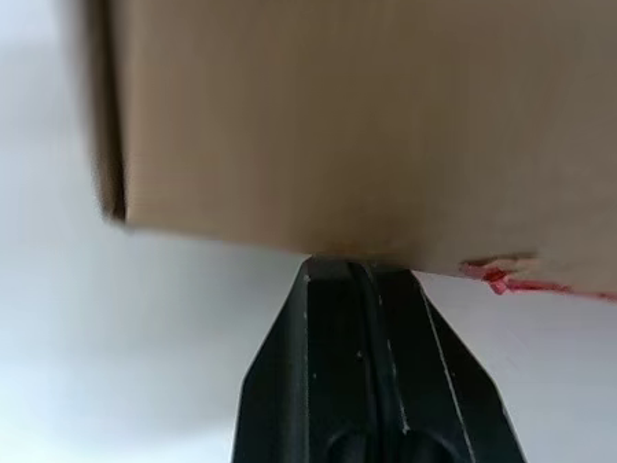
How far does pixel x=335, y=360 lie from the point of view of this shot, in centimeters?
6.5 cm.
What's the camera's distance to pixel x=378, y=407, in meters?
0.061 m.
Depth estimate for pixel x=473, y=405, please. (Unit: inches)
2.5 in.
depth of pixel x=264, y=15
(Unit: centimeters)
5.0 cm.
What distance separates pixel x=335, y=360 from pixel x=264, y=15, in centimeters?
3.9 cm.
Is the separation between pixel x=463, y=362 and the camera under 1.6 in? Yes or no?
No.
